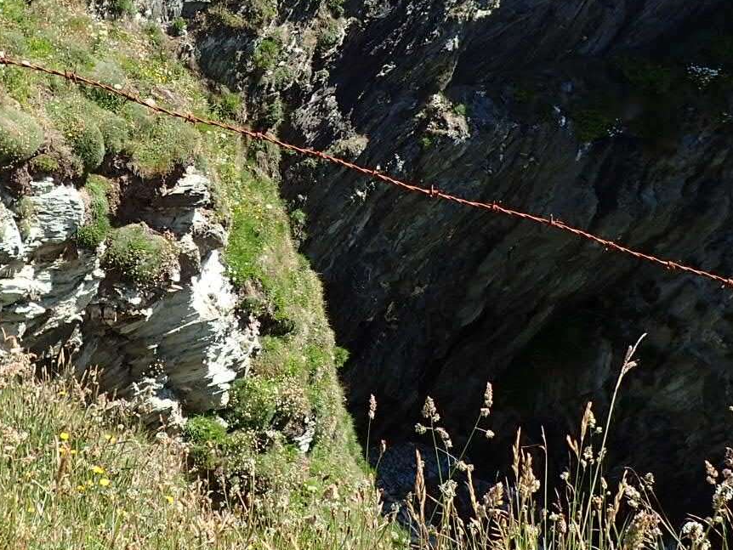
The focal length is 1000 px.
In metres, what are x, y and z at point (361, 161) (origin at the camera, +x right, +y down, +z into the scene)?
(-0.16, -2.98, 25.97)

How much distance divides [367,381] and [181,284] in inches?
473

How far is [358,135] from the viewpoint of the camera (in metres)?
26.0

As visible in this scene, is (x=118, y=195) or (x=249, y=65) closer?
(x=118, y=195)

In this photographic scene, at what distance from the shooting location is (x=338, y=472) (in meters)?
19.0

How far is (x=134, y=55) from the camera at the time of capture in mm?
18669

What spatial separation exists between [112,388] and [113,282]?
1.79 metres

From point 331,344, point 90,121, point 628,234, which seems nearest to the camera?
point 90,121

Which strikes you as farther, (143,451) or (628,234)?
(628,234)

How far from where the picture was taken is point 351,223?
25082 mm

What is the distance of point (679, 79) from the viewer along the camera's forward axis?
3087 centimetres

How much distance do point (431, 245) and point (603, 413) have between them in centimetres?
999

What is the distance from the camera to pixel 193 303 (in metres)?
16.4

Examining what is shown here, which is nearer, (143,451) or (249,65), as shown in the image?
(143,451)

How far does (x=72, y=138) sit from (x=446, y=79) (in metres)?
14.2

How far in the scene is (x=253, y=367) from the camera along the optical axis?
18283 mm

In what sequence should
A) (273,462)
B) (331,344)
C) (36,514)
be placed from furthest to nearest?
(331,344)
(273,462)
(36,514)

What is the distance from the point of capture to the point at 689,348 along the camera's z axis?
108 feet

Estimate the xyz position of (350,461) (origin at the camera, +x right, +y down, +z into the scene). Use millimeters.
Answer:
(-365, 3594, 20100)

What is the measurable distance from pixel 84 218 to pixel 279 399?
548 centimetres

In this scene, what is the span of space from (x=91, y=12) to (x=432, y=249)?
480 inches

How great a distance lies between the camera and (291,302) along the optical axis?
19746 mm

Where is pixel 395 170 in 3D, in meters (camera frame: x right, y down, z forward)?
(0.73, -2.81, 26.50)
